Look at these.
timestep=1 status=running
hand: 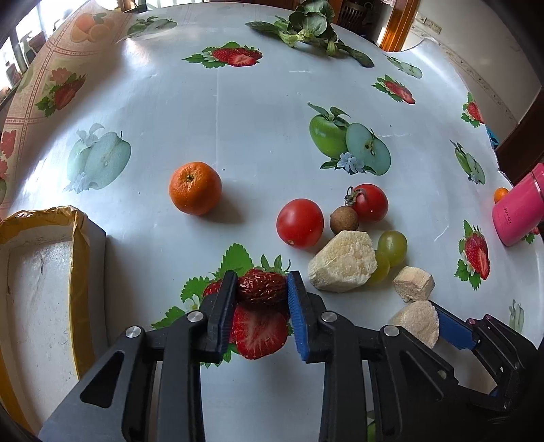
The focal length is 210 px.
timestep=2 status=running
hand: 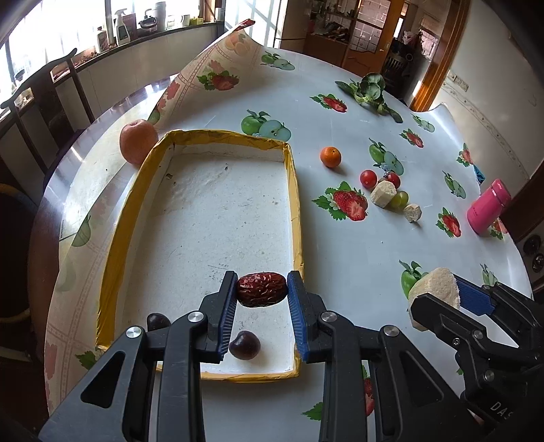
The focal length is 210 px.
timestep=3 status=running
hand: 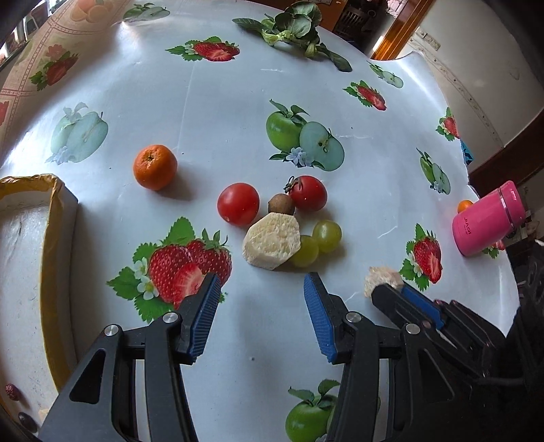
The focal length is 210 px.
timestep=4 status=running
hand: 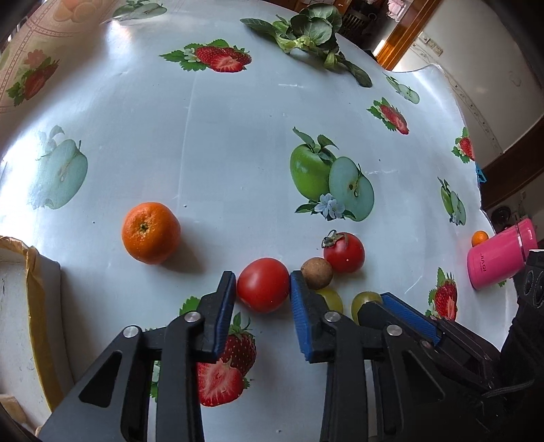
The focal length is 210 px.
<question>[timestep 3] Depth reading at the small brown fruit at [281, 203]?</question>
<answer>~157 mm.</answer>
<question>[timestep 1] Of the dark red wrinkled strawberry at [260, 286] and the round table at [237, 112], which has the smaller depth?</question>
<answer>The dark red wrinkled strawberry.</answer>
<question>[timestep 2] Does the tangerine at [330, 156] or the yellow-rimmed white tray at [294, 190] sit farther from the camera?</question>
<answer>The tangerine.</answer>
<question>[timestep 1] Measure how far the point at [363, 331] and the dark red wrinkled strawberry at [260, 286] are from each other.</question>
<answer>~58 mm.</answer>
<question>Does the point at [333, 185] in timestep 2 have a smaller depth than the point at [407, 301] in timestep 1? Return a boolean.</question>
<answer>False</answer>
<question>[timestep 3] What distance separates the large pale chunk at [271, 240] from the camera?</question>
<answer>~129 mm.</answer>
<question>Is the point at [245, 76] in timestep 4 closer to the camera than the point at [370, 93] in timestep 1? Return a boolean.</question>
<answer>True</answer>
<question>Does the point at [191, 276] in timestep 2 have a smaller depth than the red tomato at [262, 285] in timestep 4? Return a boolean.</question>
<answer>False</answer>
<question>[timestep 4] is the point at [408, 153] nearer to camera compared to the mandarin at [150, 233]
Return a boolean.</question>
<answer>False</answer>
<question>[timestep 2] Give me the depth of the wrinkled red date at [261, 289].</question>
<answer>~108 mm.</answer>
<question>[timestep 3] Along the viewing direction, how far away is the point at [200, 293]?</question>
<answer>~95 mm.</answer>
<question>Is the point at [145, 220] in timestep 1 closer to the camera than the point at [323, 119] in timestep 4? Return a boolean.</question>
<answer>True</answer>
